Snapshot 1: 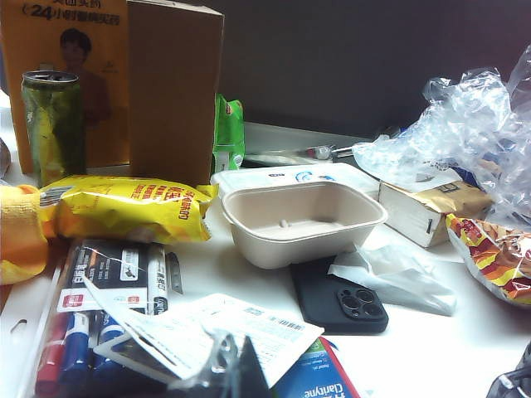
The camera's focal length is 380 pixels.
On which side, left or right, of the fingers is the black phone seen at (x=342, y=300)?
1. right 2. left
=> 1
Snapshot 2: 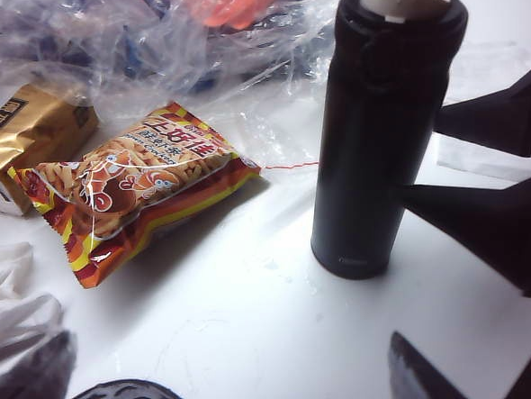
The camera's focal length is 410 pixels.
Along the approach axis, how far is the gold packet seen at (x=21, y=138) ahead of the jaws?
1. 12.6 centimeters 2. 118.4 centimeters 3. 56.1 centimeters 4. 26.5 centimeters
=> 4
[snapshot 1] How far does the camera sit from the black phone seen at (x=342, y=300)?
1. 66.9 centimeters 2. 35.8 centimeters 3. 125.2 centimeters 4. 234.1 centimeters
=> 2
